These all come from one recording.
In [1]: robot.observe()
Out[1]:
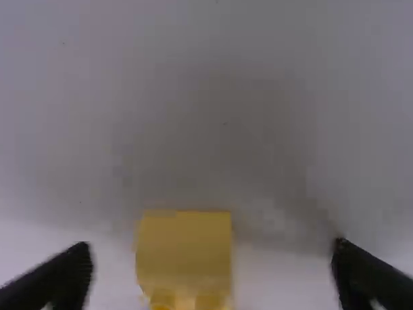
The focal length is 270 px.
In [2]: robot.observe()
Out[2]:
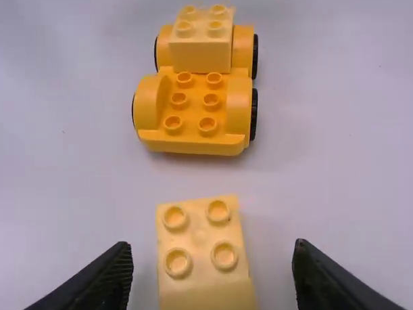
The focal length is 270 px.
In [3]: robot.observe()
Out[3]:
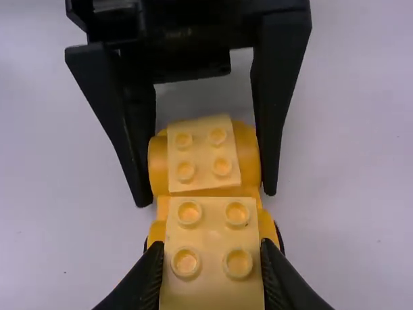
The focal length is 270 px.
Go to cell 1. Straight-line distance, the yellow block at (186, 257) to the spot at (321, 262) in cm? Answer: I'd say 5.5 centimeters.
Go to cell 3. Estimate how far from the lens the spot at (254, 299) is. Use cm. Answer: About 7.8 centimeters.
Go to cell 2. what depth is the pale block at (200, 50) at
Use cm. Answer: Around 13.7 centimeters.
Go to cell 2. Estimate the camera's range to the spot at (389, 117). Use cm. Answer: Somewhere near 14.8 centimeters.
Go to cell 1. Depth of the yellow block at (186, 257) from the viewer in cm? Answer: 8.7 centimeters.
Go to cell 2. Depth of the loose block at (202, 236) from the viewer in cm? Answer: Close to 9.6 centimeters.
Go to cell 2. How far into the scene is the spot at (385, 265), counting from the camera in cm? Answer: It's about 10.5 centimeters away.
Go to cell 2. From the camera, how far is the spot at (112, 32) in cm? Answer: It's roughly 22.0 centimeters from the lens.
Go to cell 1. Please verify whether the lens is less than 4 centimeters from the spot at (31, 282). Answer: No.
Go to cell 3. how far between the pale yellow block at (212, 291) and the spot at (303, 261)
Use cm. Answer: Approximately 7.3 centimeters.
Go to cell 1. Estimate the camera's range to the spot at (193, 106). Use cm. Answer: Close to 7.0 centimeters.
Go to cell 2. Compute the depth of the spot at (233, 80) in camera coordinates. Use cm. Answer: Somewhere near 12.9 centimeters.
